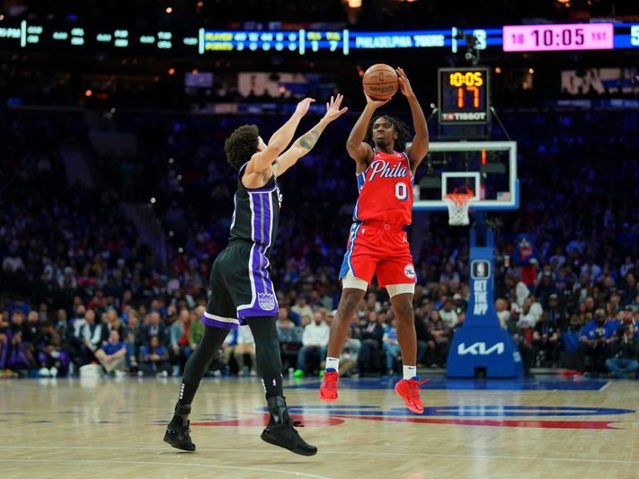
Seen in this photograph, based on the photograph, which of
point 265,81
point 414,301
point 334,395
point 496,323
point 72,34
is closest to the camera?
point 334,395

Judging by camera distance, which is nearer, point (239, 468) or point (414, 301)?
point (239, 468)

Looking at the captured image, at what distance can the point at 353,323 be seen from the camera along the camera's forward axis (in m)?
19.0

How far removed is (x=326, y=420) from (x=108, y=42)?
22606 mm

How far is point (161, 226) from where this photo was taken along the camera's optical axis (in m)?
30.7

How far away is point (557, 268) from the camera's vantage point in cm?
2294

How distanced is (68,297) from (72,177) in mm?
9489

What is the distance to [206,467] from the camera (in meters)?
5.97

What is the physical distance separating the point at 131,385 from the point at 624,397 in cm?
718

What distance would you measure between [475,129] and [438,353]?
4.34 meters

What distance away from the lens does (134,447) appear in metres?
7.07

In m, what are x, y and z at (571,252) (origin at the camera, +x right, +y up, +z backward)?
(5.64, -0.30, -23.90)

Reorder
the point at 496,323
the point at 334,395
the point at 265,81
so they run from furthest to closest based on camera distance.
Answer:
1. the point at 265,81
2. the point at 496,323
3. the point at 334,395

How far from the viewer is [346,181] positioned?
3196 centimetres

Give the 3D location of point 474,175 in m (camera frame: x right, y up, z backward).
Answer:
(2.40, 0.98, -16.45)

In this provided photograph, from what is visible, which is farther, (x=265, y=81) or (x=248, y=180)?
(x=265, y=81)

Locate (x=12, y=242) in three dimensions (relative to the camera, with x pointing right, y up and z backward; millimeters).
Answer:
(-7272, -64, -25346)

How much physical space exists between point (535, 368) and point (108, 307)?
8436 millimetres

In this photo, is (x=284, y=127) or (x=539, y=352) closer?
(x=284, y=127)

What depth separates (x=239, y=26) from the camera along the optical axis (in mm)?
30099

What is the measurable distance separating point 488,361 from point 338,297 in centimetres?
656

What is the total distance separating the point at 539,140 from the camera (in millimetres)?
31537

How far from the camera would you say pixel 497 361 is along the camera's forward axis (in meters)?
16.7
